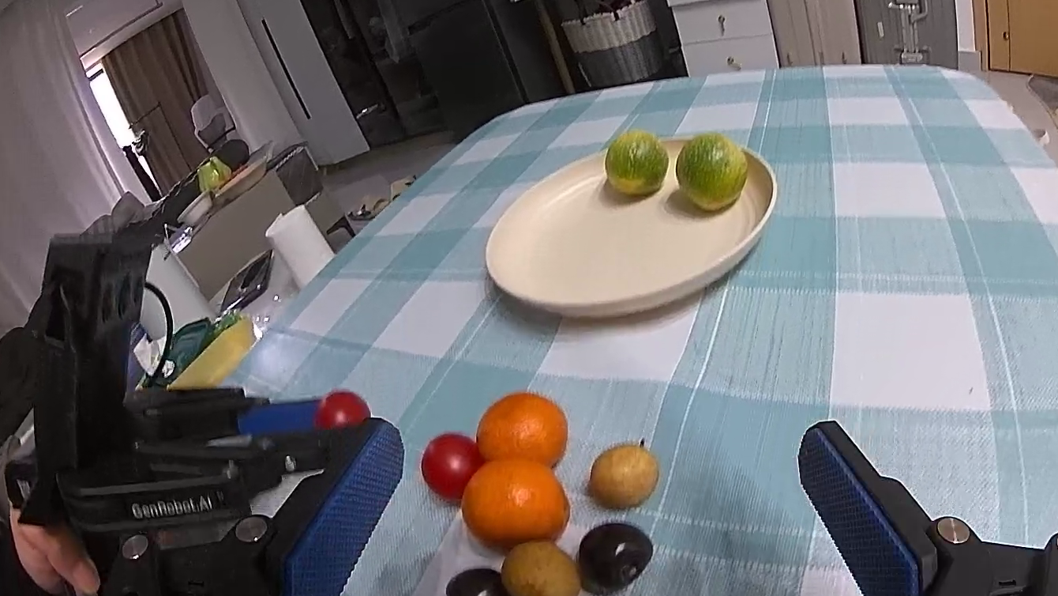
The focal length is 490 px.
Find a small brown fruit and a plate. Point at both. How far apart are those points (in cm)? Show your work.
Small brown fruit: at (623, 473), depth: about 18.9 cm
Plate: at (575, 248), depth: about 36.9 cm
Difference in the image plane: about 11.1 cm
Depth difference = 36.9 - 18.9 = 18.0 cm
Total distance = sqrt(difference in the image plane^2 + depth difference^2) = sqrt(11.1^2 + 18.0^2) = 21.1 cm
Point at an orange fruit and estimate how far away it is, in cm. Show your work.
Pixel: (527, 426)
Edges: (479, 423), (567, 431)
Span in the image = sqrt((567 - 479)^2 + (431 - 423)^2) = 88 px
Real span: about 4.1 cm
Depth = focal length * real span / span in the image = 490 * 4.1 / 88 = 22.8 cm
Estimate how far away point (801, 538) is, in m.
0.161
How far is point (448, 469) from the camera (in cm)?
20.8
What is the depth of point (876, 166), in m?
0.343
